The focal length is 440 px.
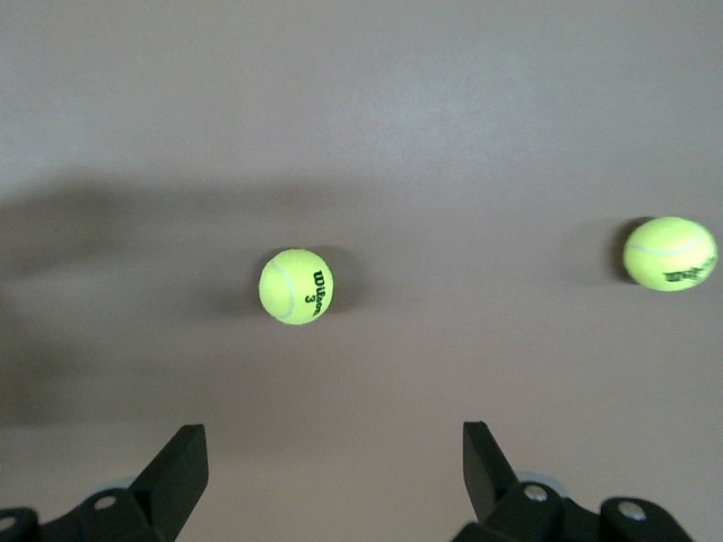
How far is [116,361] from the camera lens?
0.456m

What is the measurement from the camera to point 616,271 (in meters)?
0.435

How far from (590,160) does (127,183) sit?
0.437 metres

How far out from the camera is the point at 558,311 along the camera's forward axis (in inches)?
17.50

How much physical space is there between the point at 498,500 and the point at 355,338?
342mm

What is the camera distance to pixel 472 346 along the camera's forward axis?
453mm

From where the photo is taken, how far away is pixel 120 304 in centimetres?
44.0

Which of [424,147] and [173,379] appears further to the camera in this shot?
[173,379]

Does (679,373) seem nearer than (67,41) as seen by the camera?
No

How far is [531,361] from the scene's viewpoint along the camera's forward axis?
0.458 m

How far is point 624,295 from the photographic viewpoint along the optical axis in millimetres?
441

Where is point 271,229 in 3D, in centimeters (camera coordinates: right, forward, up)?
(-8.9, 42.3, 4.2)

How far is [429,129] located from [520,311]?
7.95 inches

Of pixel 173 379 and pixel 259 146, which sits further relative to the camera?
pixel 173 379

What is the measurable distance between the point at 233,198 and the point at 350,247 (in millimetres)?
121

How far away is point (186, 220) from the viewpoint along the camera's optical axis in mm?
420

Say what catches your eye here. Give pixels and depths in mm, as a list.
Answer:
- ball [296, 286]: 372 mm

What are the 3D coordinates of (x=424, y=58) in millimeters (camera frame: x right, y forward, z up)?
(53, 384, 190)
